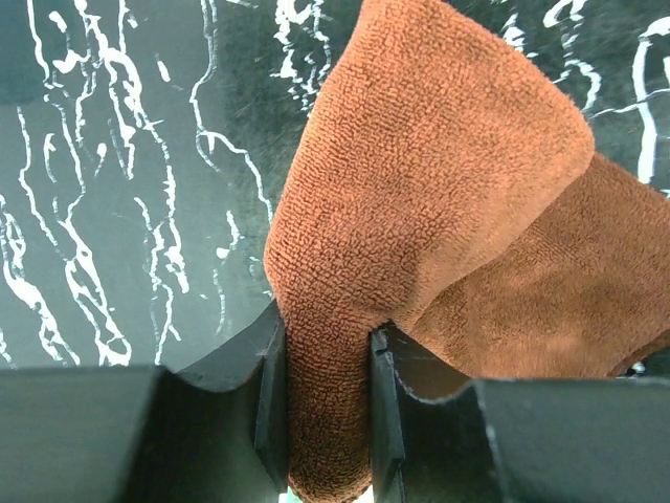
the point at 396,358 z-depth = 0.088 m.
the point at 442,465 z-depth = 0.048 m.
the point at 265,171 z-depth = 0.200 m.
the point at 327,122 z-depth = 0.107 m.
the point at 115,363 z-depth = 0.262 m.
